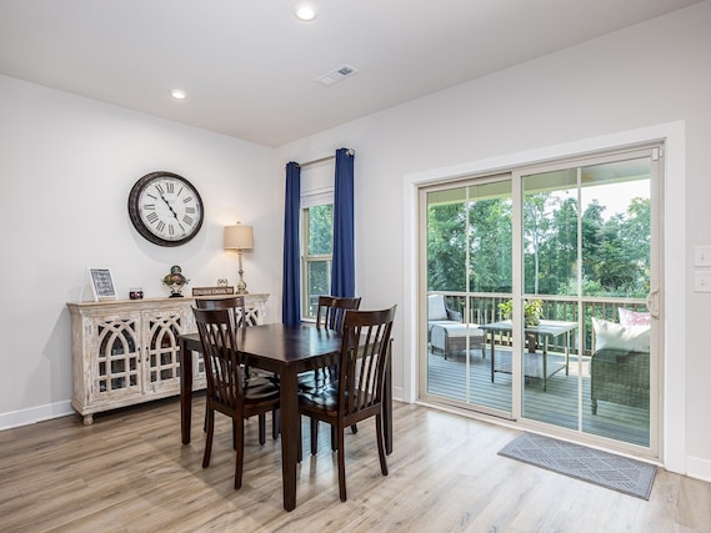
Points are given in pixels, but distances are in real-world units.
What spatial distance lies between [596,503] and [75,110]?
475 cm

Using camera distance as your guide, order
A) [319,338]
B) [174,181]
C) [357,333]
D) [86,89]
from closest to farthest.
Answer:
[357,333] < [319,338] < [86,89] < [174,181]

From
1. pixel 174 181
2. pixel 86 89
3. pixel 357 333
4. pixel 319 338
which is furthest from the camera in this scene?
pixel 174 181

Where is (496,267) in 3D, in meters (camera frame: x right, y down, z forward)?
(1.15, 0.01, 3.37)

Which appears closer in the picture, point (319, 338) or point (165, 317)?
point (319, 338)

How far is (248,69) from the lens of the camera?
311 centimetres

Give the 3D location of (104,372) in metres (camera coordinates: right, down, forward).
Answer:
(-2.09, 0.88, 3.29)

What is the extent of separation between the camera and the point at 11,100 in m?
3.17

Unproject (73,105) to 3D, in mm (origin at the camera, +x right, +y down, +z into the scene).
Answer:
(-2486, -1417, 3469)

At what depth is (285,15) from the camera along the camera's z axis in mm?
2464

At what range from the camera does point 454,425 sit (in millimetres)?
3251

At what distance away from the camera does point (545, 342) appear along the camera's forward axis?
315cm

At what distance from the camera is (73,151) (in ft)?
11.4

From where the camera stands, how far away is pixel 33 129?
327 centimetres

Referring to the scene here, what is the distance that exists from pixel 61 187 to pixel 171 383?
6.49 ft

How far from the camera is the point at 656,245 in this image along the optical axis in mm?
2670

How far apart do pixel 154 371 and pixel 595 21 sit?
167 inches

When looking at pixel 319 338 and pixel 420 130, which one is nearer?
pixel 319 338

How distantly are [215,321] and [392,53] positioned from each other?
2.23m

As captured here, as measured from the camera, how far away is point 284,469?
2.10 meters

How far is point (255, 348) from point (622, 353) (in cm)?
244

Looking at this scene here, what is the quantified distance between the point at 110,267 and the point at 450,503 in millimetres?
3412

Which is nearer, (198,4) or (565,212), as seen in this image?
(198,4)
